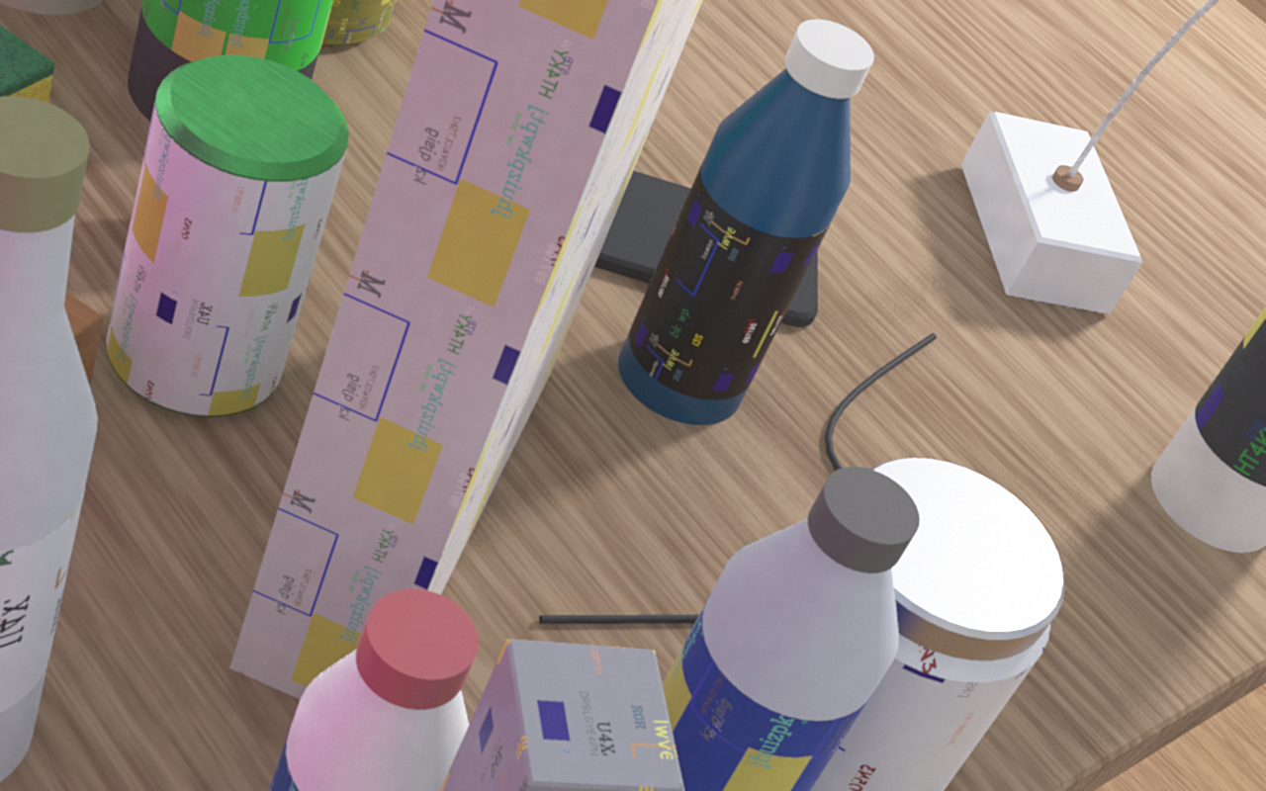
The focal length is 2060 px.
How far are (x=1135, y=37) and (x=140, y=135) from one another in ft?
2.05

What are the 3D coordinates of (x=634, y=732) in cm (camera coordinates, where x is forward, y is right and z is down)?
(48.4, 0.0, 7.9)

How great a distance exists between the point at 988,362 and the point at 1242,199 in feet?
0.87

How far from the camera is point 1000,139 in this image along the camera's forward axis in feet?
3.32

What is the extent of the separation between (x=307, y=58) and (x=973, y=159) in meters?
0.35

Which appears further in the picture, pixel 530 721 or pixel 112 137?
pixel 112 137

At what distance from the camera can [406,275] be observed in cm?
56.2

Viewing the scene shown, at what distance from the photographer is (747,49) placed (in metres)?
1.07

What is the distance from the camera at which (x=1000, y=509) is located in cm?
70.2

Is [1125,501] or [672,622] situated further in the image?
[1125,501]

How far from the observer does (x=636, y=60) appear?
0.51 metres

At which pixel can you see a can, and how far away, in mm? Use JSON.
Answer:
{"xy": [224, 233], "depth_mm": 695}

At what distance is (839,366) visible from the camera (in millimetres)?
903

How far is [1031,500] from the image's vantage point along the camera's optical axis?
2.884ft

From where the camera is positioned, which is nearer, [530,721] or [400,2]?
[530,721]

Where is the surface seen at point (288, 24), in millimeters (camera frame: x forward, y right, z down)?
(837, -140, -151)

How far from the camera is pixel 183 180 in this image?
0.69 meters

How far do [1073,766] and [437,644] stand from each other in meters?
0.33
